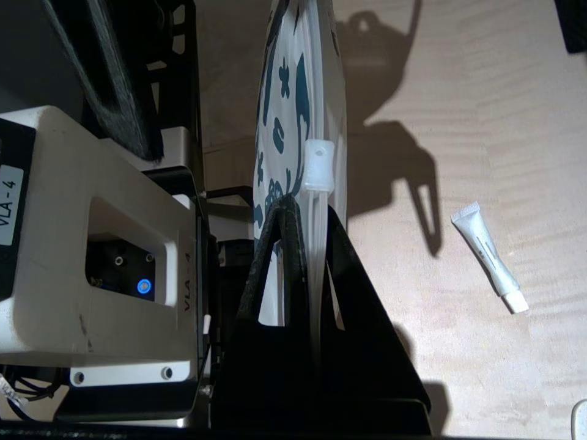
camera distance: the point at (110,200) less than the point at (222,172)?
Yes
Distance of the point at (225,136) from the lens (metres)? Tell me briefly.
Looks like 1.247 metres.
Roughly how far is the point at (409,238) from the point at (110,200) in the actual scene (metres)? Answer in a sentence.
I get 0.212 metres.
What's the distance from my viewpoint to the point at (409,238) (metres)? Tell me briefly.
0.282 metres.
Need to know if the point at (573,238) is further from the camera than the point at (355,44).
No
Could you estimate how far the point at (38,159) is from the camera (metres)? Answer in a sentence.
It's 0.200 metres away.
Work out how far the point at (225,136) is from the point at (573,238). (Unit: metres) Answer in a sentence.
My estimate is 1.097 metres.
